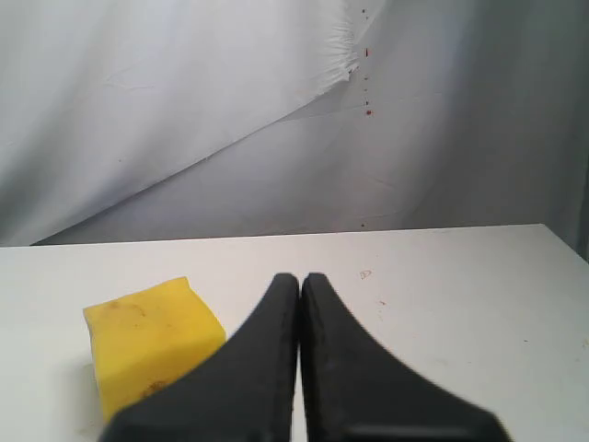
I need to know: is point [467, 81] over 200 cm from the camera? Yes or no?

no

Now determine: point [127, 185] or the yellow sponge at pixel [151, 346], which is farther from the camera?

point [127, 185]

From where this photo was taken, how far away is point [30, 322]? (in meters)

0.542 m

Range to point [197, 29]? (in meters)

0.772 m

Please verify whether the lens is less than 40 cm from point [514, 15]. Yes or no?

no

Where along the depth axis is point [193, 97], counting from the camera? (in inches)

32.6 in

